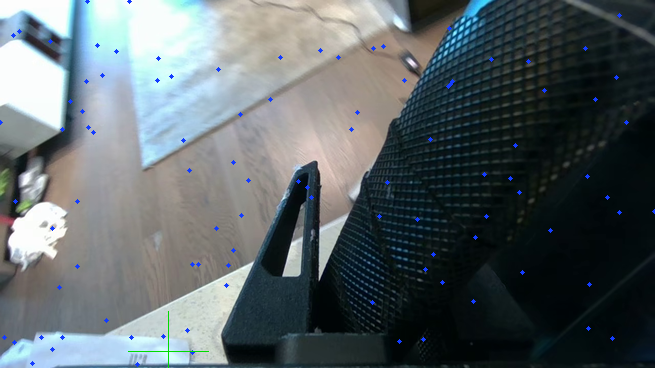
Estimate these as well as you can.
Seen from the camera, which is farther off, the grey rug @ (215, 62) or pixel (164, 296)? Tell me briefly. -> Farther: the grey rug @ (215, 62)
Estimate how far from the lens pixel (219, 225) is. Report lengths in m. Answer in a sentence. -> Its depth is about 1.60 metres.
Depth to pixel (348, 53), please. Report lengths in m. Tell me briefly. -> Around 1.71 metres.
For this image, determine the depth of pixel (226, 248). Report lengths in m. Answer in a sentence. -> That's 1.54 metres.
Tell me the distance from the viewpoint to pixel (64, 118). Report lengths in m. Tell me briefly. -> About 2.26 metres from the camera.
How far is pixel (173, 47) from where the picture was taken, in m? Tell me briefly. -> Around 2.30 metres.
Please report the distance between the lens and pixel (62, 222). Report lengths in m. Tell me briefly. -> 1.99 metres or so.
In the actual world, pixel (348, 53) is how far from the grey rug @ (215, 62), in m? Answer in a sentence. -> I get 0.90 metres.
